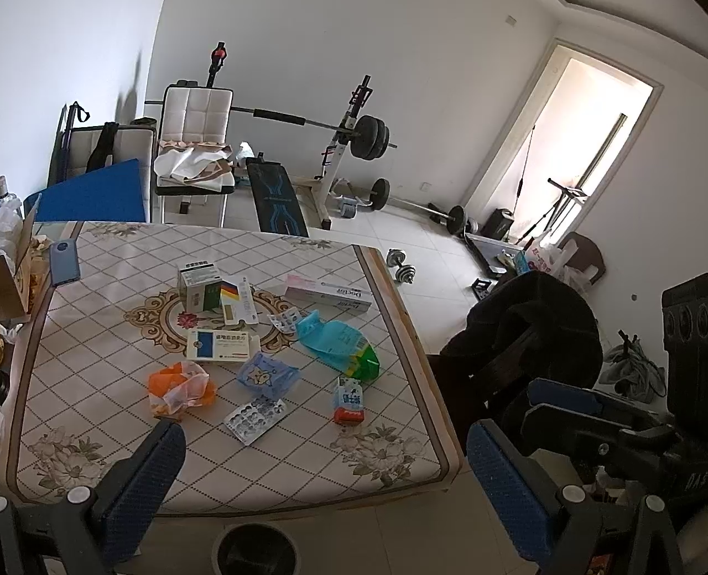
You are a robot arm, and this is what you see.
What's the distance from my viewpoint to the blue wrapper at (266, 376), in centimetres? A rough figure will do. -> 57 centimetres
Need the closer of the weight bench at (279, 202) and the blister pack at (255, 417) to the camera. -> The blister pack
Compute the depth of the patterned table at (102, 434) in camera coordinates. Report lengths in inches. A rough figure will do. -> 16 inches
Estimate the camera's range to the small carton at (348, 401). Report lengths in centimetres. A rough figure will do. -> 61 centimetres
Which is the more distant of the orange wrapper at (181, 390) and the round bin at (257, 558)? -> The round bin
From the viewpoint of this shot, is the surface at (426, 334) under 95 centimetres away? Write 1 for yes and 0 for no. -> 0
